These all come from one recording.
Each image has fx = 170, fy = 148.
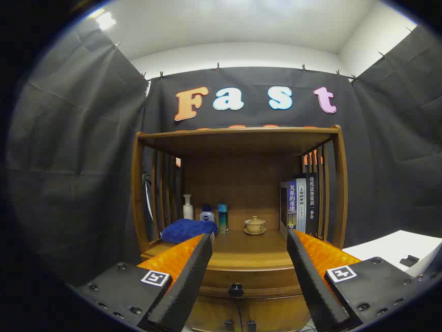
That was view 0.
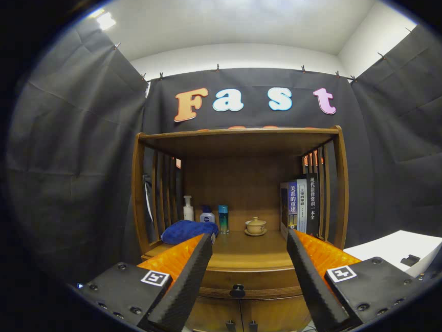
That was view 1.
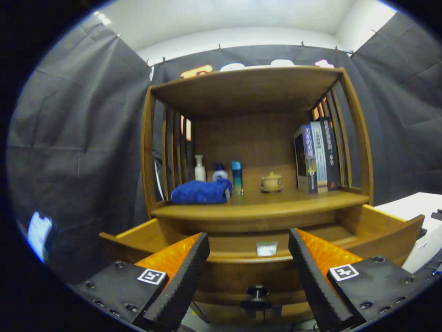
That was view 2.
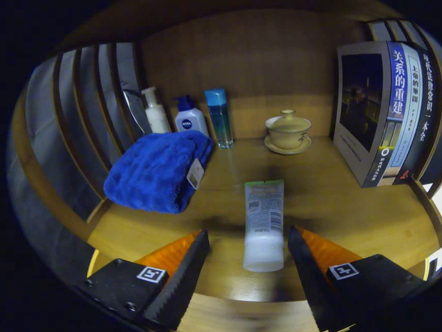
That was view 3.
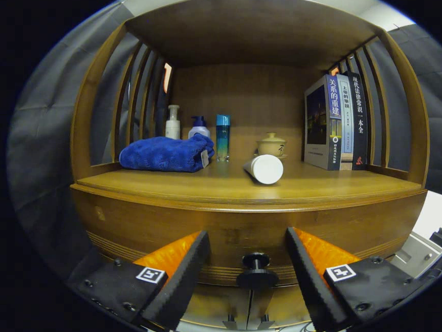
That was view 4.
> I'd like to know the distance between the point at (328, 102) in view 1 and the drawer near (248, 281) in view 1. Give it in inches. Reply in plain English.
The distance is about 61.2 inches.
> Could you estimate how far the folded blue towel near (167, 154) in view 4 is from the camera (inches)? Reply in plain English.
Looks like 11.8 inches.
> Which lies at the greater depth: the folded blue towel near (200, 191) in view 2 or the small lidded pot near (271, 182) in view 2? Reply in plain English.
I'd go with the small lidded pot.
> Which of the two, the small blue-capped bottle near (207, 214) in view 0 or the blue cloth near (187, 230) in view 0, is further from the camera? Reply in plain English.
Probably the small blue-capped bottle.
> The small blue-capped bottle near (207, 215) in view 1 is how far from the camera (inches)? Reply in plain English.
I'd estimate 27.3 inches.
